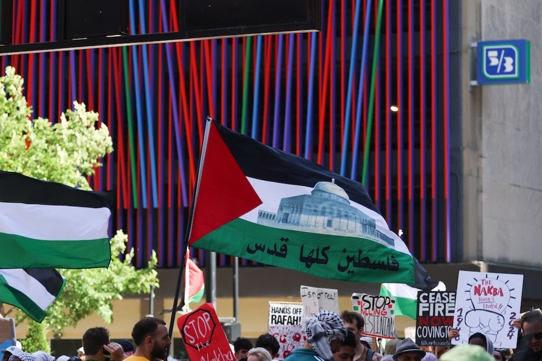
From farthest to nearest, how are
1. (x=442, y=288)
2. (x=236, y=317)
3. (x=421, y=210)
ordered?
(x=421, y=210)
(x=236, y=317)
(x=442, y=288)

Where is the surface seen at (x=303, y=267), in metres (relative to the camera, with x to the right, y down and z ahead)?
(0.30, 0.79, 10.68)

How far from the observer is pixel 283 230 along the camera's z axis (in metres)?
10.8

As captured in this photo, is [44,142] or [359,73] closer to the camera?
[44,142]

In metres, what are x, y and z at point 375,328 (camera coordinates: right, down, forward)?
(1.38, 1.95, 15.37)

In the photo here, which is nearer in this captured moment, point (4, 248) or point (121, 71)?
point (4, 248)

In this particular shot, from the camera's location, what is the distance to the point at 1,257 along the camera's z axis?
10698 mm

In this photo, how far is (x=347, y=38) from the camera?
38.4 m

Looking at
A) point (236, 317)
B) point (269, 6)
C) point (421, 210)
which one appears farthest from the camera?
point (421, 210)

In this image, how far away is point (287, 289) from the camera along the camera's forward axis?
128 ft

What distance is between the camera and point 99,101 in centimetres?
4054

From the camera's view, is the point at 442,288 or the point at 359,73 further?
the point at 359,73

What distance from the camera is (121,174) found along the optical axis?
4052 cm

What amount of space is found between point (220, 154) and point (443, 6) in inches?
1093

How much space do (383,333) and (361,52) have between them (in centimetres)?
2353

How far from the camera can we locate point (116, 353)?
9.28 meters

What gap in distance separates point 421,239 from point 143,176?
989 cm

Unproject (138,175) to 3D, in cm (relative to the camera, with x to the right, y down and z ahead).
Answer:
(-458, -18, 4040)

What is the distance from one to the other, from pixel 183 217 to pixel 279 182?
2896 centimetres

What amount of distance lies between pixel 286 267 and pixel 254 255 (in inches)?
15.3

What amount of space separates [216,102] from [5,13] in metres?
29.2

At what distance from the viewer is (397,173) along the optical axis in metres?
37.5

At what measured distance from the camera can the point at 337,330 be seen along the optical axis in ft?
25.2
